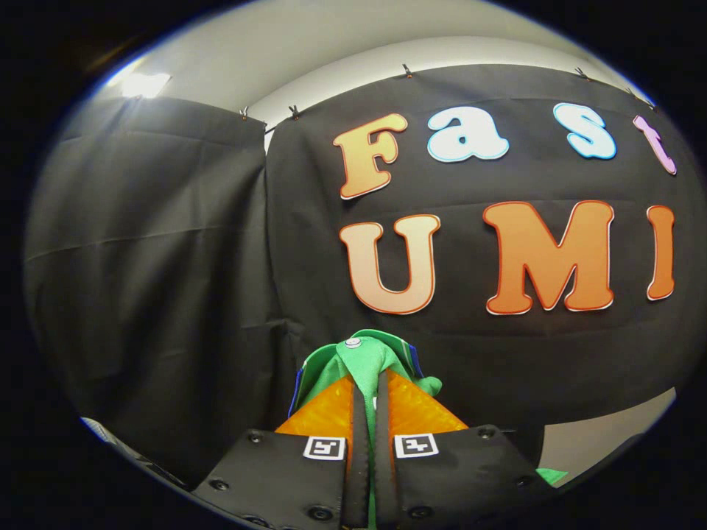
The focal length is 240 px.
> Does this frame include the black cloth wall? (yes/no)
yes
> How far away does point (273, 257) sit from the point where this was shot (cm)? Digits only.
85.0
> Report the depth value at point (515, 155). Answer in cm. Digits only.
45.3
